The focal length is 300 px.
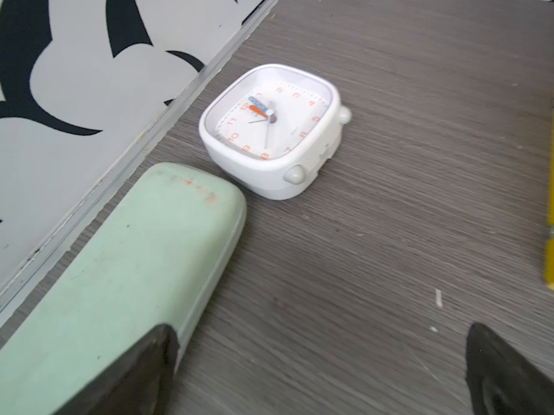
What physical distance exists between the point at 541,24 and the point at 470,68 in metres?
0.119

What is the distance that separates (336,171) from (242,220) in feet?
0.280

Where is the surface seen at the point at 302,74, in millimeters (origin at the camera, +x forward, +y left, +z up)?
(225, -21, 98)

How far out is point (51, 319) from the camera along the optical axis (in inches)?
6.74

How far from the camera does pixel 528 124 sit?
231 mm

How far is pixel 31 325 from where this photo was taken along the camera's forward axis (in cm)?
17.2

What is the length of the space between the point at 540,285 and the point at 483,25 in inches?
10.58

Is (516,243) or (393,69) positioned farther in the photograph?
(393,69)

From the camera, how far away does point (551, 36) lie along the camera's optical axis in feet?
0.894

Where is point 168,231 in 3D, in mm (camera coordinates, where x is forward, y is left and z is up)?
(185, 60, -11)

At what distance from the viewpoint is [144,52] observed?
30.7cm

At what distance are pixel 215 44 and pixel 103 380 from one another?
38.5 centimetres

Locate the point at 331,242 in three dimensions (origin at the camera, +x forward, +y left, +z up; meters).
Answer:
(0.214, -0.040, -0.022)

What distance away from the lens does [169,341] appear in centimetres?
11.0

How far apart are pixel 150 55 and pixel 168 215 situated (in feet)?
0.671

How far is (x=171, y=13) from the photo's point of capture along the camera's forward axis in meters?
0.310

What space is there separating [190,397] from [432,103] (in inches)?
10.82

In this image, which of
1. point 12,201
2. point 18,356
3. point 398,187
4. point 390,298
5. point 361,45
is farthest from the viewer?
point 361,45

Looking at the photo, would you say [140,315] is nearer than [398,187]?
Yes

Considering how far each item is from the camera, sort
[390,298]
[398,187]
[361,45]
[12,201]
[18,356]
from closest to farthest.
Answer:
[18,356], [390,298], [398,187], [12,201], [361,45]

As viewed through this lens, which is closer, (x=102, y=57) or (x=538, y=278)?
(x=538, y=278)

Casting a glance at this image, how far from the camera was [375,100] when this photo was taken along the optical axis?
0.263 meters

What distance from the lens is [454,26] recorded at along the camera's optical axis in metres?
0.295
